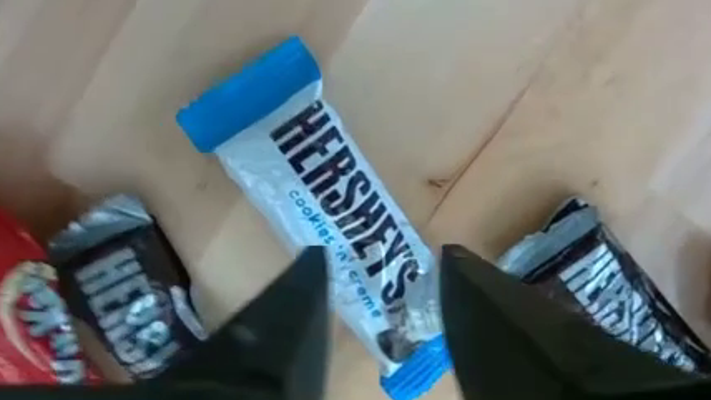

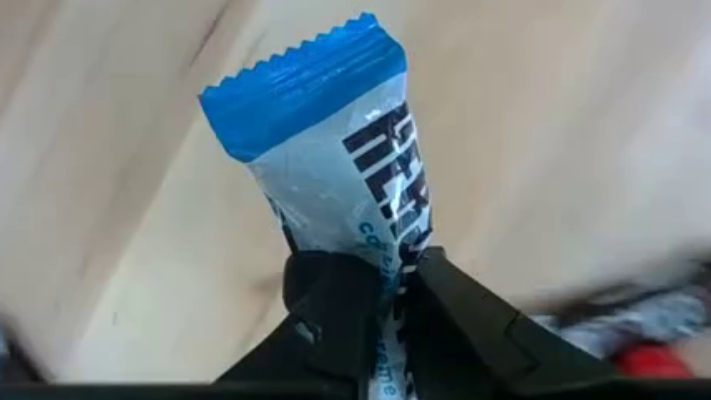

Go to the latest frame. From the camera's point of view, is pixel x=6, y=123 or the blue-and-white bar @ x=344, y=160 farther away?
pixel x=6, y=123
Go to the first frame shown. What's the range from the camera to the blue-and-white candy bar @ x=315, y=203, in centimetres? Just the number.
12.0
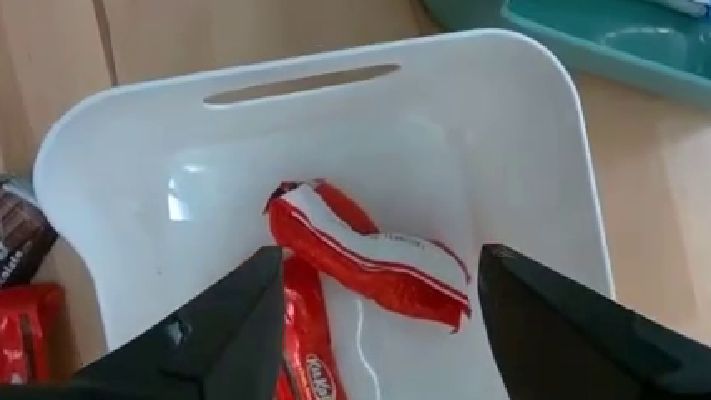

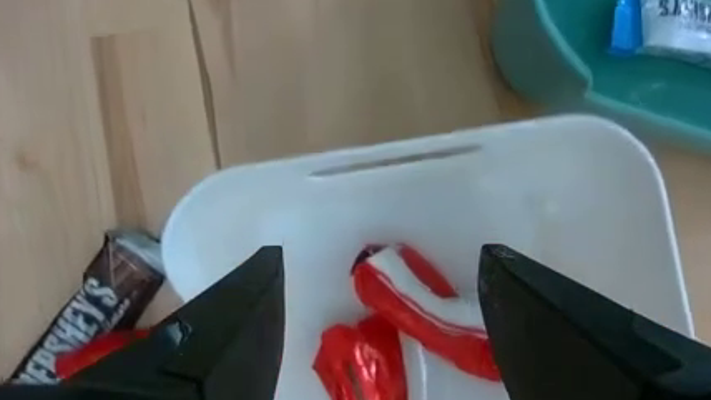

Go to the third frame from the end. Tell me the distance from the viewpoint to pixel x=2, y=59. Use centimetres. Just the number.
13.8
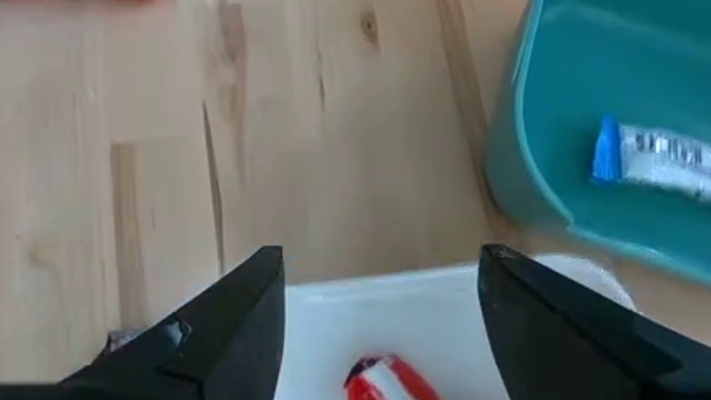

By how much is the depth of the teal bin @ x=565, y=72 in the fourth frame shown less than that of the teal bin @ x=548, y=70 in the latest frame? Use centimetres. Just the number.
9.8
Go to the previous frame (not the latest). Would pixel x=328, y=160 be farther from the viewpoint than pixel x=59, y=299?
Nope
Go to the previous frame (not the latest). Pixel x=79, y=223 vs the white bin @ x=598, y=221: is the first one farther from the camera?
Yep
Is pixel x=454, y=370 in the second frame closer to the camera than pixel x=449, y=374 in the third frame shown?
Yep
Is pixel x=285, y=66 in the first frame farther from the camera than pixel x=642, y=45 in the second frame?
Nope
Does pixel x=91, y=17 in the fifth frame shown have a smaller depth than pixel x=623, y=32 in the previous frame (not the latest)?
Nope
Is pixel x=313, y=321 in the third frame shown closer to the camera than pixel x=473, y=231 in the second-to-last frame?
Yep
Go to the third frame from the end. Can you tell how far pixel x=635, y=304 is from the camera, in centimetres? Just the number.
23.5
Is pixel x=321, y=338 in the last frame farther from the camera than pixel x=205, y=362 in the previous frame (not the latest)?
Yep
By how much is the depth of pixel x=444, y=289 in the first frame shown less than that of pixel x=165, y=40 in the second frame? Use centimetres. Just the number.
4.2
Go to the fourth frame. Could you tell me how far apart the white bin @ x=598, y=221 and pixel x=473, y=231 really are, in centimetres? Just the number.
5.5
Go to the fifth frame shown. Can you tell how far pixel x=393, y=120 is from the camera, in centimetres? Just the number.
25.4
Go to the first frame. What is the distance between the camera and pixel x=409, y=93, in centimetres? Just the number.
13.0
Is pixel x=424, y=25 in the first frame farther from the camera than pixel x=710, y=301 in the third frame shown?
Nope
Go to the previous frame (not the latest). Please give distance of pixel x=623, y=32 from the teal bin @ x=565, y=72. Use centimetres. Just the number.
7.7
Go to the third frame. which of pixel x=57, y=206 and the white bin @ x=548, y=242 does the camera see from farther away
white bin @ x=548, y=242
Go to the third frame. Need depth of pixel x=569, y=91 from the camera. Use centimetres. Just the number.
14.2
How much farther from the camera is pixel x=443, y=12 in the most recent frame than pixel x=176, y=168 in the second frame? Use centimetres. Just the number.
11.6
